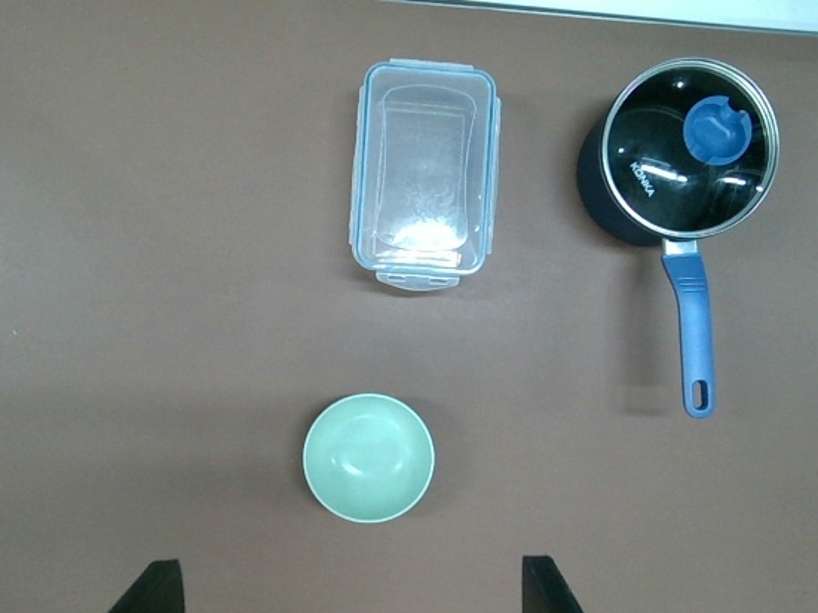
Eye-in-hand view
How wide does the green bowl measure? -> 0.135 m
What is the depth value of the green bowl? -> 0.632 m
